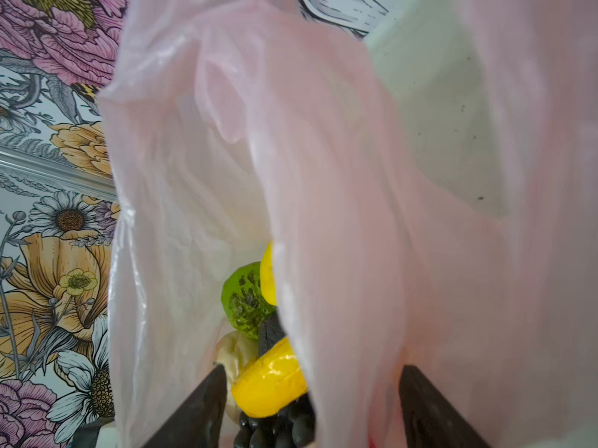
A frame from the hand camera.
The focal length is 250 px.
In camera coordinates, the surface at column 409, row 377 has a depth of 8 cm.
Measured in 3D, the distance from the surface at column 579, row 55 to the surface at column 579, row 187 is 6 cm.
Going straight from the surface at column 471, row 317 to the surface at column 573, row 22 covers 15 cm.
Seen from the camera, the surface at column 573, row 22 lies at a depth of 13 cm.
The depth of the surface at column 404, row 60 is 22 cm.
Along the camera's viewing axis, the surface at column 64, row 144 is 57 cm out.
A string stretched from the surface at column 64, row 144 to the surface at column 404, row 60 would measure 68 cm.
